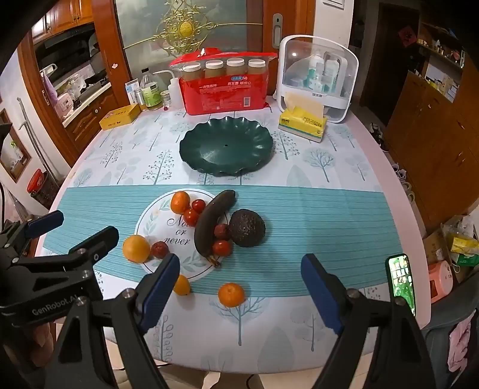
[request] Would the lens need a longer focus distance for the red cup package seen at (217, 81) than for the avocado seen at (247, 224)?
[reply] Yes.
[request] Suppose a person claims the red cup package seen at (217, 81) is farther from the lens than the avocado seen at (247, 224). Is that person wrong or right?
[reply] Right.
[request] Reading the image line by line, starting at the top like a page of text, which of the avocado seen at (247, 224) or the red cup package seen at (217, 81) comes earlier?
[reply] The red cup package.
